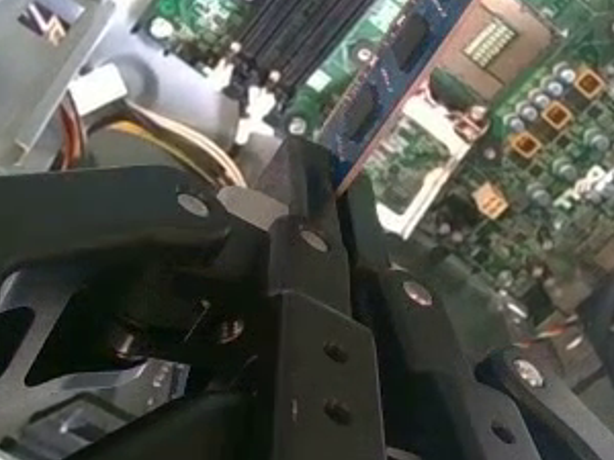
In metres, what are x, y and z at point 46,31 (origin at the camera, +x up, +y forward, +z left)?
(0.073, 0.294, 0.096)

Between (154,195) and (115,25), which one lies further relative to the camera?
(115,25)

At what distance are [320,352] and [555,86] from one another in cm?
28.1

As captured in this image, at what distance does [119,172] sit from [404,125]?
0.262 meters

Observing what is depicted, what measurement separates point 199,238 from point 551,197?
0.302 meters

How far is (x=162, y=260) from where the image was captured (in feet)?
0.331

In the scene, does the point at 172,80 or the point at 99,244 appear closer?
the point at 99,244

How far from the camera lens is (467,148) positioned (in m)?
0.354

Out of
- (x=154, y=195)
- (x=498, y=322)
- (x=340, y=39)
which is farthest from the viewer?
(x=498, y=322)

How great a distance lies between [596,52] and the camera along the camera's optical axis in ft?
1.118

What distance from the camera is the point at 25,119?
0.756 ft

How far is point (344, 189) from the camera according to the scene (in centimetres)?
14.4

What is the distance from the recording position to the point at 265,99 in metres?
0.333

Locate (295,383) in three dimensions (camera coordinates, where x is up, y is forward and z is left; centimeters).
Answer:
(-1.5, 8.2, 0.1)

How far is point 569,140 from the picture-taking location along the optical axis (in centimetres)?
36.2

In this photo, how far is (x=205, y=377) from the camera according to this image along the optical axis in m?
0.108

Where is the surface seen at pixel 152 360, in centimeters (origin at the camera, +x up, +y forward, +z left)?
(-1.7, 10.8, 2.1)

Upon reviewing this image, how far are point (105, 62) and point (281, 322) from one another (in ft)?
0.924

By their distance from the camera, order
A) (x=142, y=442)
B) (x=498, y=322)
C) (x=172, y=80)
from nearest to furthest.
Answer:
1. (x=142, y=442)
2. (x=172, y=80)
3. (x=498, y=322)

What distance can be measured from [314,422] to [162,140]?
0.969 feet

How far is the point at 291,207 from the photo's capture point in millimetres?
131

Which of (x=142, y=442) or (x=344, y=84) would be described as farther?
(x=344, y=84)

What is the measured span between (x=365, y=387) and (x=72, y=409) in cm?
19.2
